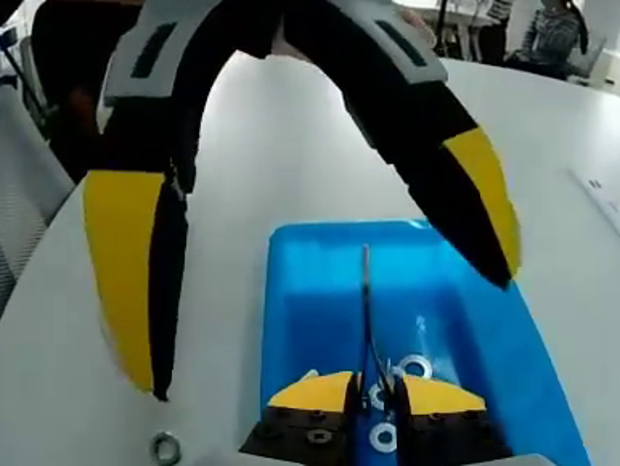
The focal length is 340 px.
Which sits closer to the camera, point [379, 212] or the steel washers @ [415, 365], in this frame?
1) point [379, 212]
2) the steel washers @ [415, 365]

2)

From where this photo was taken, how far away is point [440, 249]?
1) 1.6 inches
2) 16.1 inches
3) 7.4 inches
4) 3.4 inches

3)

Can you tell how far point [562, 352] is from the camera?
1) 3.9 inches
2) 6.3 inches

2)

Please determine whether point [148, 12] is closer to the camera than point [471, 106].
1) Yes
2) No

1)

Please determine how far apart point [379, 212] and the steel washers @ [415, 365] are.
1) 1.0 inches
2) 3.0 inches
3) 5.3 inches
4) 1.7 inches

3)

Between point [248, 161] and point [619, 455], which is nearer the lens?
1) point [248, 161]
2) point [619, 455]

2)

